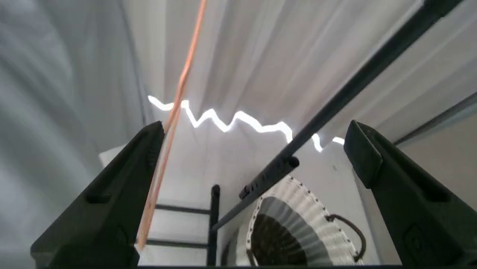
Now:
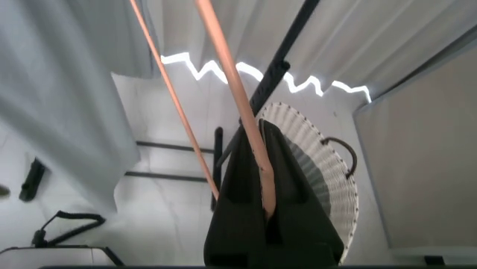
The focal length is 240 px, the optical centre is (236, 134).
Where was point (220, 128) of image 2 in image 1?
[217, 186]
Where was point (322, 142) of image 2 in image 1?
[327, 217]
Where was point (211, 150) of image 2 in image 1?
[206, 211]
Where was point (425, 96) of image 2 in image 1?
[427, 159]
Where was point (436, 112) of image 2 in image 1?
[440, 177]
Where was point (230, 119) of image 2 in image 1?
[228, 175]
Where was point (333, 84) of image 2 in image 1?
[334, 140]
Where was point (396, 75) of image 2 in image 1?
[396, 132]
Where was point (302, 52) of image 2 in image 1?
[303, 108]
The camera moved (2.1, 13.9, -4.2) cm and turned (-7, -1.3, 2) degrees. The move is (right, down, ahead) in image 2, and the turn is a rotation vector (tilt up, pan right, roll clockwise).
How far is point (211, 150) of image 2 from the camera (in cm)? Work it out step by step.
Same point in image 1: (206, 211)
Lens distortion: small
With the camera's turn undone = (206, 211) rotated by (7, 1.3, -2) degrees = (214, 180)
Disparity in y = 180 − 150 = 30 px
Pixels from centre = 180 − 134 = 46 px
Depth = (focal length × move down − pixels from centre × move ahead) / disparity = (240 × 13.9 − 46 × (-4.2)) / 30 = (3336 − (-193.2)) / 30 = 3529.2 / 30 = 117.6 cm
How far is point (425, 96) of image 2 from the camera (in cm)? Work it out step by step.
Same point in image 1: (427, 159)
Lens distortion: small
With the camera's turn undone = (427, 159) rotated by (7, 1.3, -2) degrees = (436, 123)
Disparity in y = 123 − 96 = 27 px
Pixels from centre = 123 − 134 = -11 px
Depth = (focal length × move down − pixels from centre × move ahead) / disparity = (240 × 13.9 − (-11) × (-4.2)) / 27 = (3336 − 46.2) / 27 = 3289.8 / 27 = 121.8 cm
